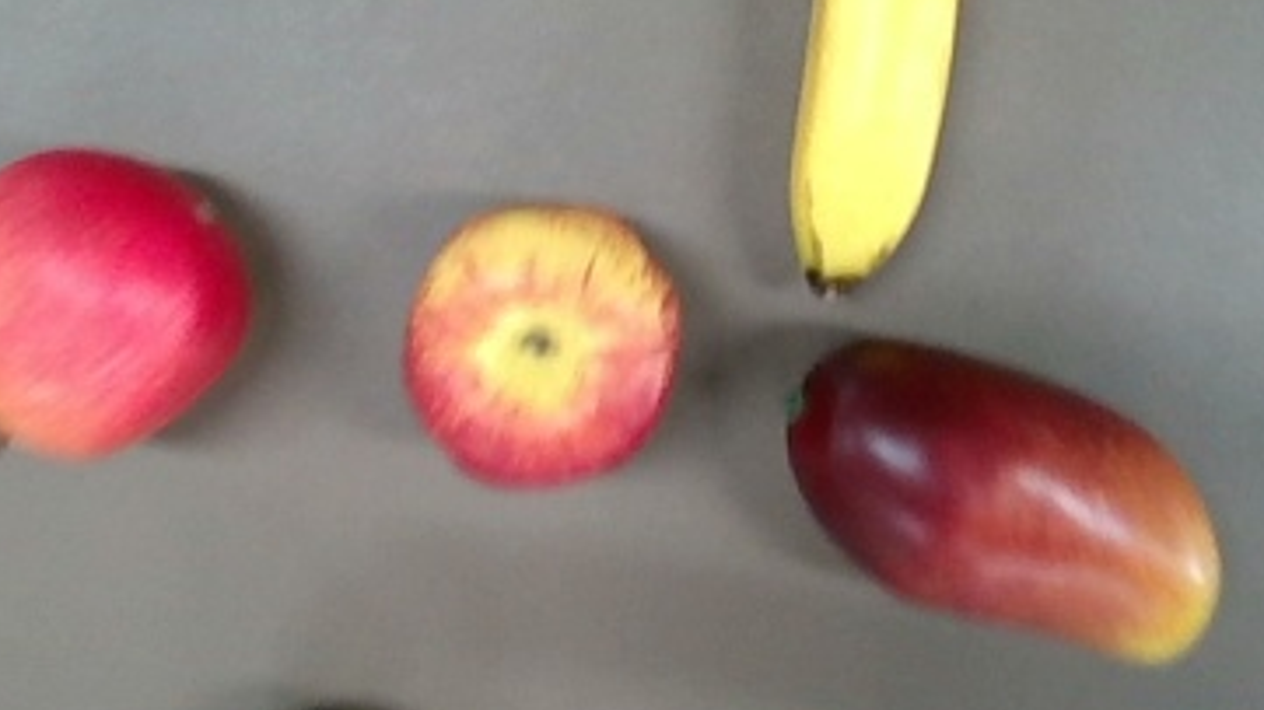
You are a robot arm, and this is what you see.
Width-wise, the apple at (x=540, y=337) comes in at 6.4 cm.
